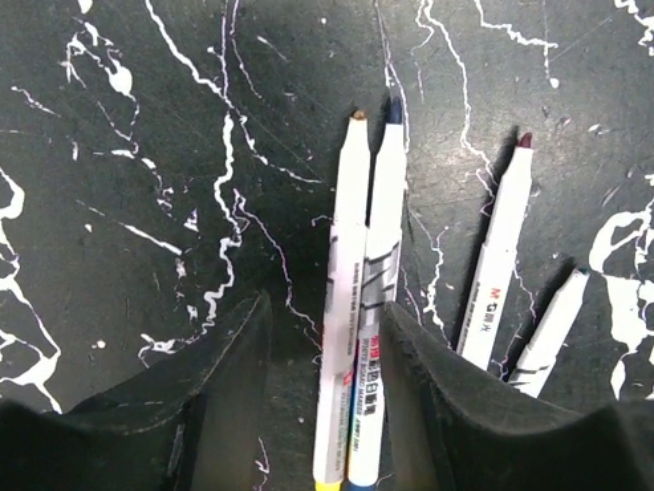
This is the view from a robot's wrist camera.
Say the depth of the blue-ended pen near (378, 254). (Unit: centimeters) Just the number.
14.7
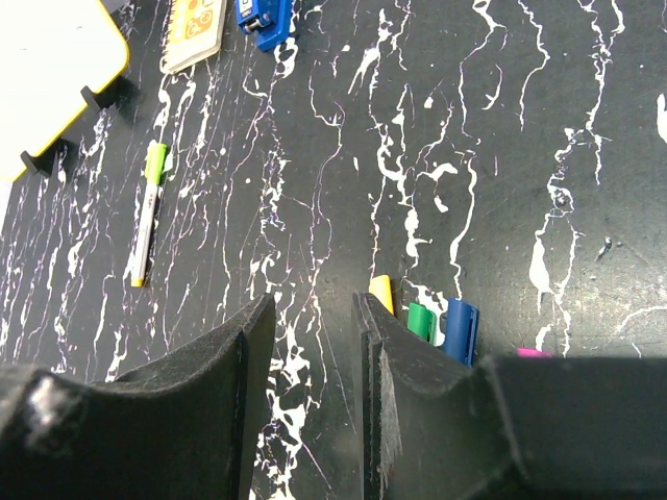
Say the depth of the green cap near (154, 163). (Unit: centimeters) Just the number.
40.1
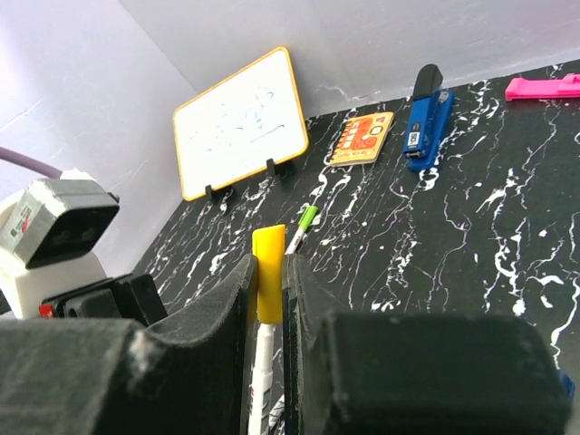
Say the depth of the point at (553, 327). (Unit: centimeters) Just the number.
27.0
